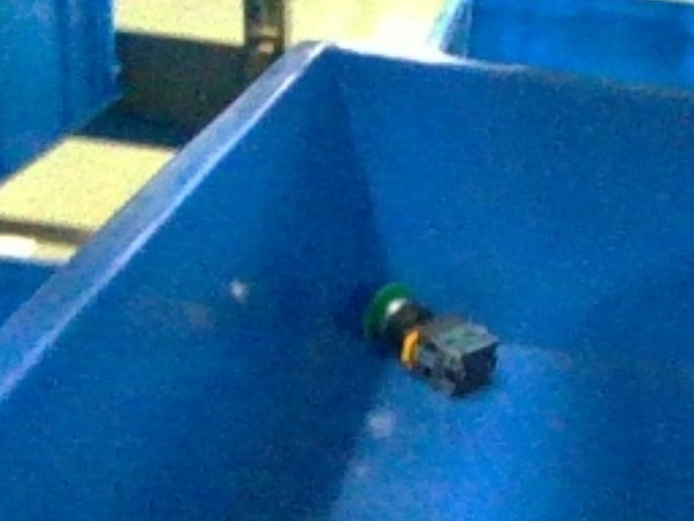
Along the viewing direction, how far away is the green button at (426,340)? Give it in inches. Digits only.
23.7

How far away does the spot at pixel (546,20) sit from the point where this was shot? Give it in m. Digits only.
0.989

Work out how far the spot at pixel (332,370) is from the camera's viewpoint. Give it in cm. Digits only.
61.0

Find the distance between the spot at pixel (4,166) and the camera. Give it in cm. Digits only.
84.4

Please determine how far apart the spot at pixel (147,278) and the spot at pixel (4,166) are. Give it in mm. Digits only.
519

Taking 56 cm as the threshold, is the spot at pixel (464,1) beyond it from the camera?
yes

